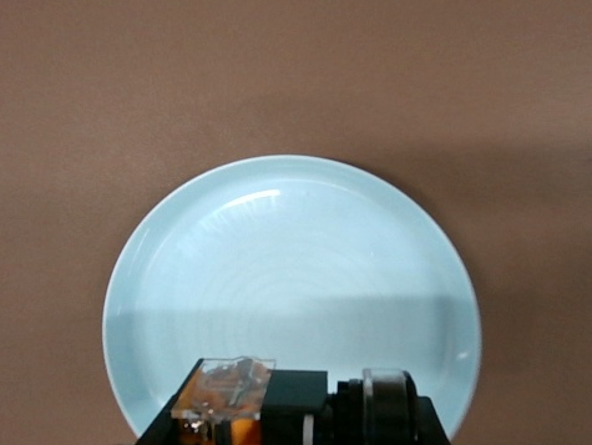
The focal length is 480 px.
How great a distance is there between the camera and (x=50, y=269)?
0.257m

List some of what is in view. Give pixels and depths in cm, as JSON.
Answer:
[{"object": "orange switch", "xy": [288, 436], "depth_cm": 12.0}]

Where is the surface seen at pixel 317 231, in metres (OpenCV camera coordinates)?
(0.011, 0.004, 0.233)

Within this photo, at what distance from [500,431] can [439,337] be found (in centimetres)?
6.8

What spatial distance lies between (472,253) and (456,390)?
68 millimetres

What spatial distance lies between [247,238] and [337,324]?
0.061 meters

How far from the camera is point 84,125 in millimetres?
246

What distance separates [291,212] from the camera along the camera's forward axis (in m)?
0.233

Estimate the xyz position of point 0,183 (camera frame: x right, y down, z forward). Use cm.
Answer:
(-14.8, -1.9, 25.4)

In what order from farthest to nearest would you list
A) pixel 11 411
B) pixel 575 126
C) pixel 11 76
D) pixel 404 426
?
pixel 11 411
pixel 11 76
pixel 575 126
pixel 404 426

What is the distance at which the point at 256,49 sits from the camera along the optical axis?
0.768ft

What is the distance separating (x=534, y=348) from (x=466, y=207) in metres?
0.082

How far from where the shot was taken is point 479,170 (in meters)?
0.230

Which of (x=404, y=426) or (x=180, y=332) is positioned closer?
(x=404, y=426)

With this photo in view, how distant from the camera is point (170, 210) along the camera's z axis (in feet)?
0.758

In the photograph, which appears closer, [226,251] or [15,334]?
[226,251]

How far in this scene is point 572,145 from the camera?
224 millimetres

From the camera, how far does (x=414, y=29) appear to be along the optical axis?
0.740 ft
